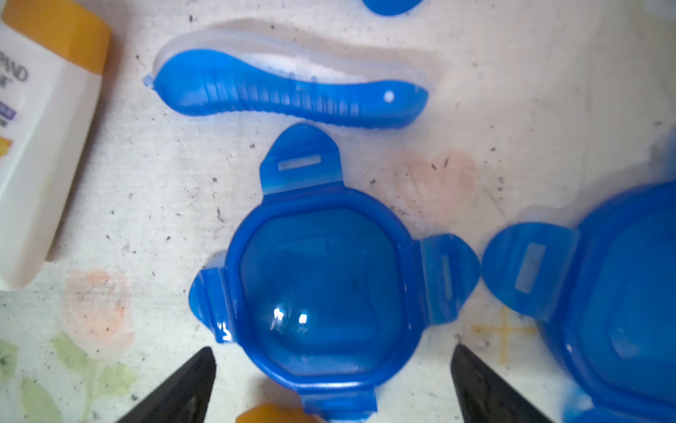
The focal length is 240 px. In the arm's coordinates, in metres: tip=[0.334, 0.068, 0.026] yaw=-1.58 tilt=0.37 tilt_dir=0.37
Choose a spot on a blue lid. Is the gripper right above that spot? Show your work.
Blue lid: at (325, 289)
Going straight down, the gripper lands at: (336, 340)
Error right in the image ≈ -0.006 m
Error up in the image ≈ 0.021 m
Image right, in the arm's axes = (cos(yaw), sin(yaw)) = (cos(-1.58), sin(-1.58)) = (-0.009, -1.000)
Image up, in the arm's axes = (-sin(yaw), cos(yaw)) = (1.000, -0.009)
Move = error right · image right + error up · image up = -0.006 · (-0.009, -1.000) + 0.021 · (1.000, -0.009) = (0.021, 0.006) m
Target = tip + move = (0.334, 0.068) + (0.021, 0.006) = (0.355, 0.074) m
Length of the move = √(0.021² + 0.006²) = 0.022 m
Lined up (within 0.02 m)? 0.022 ≥ 0.02, so no
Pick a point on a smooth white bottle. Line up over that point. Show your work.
Smooth white bottle: at (55, 37)
Going straight down, the gripper lands at: (336, 340)
Error right in the image ≈ -0.107 m
Error up in the image ≈ 0.115 m
Image right, in the arm's axes = (cos(yaw), sin(yaw)) = (cos(-1.58), sin(-1.58)) = (-0.009, -1.000)
Image up, in the arm's axes = (-sin(yaw), cos(yaw)) = (1.000, -0.009)
Move = error right · image right + error up · image up = -0.107 · (-0.009, -1.000) + 0.115 · (1.000, -0.009) = (0.116, 0.106) m
Target = tip + move = (0.334, 0.068) + (0.116, 0.106) = (0.450, 0.174) m
Length of the move = √(0.116² + 0.106²) = 0.157 m
Lined up before moving (within 0.02 m)? 0.157 ≥ 0.02, so no
